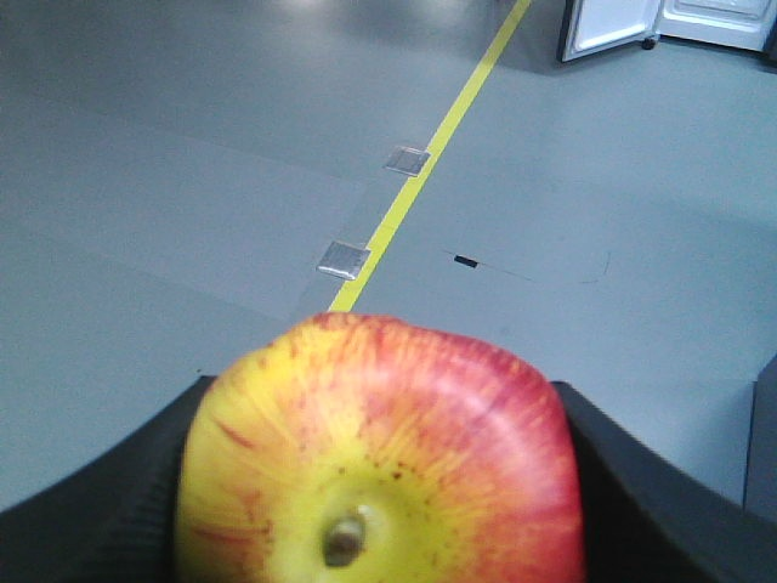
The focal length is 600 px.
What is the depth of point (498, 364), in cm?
10.3
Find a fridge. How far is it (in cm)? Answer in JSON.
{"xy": [597, 24], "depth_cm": 202.8}
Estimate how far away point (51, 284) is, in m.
1.658
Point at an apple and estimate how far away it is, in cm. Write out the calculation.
Pixel: (373, 448)
Opposite edges: (185, 448), (572, 448)
Size in pixels = 572 - 185 = 387 px
Physical size ≈ 6.3 cm
Depth = focal length * physical size / size in pixels = 600 * 6.3 / 387 = 9.8 cm
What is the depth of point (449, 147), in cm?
192.5
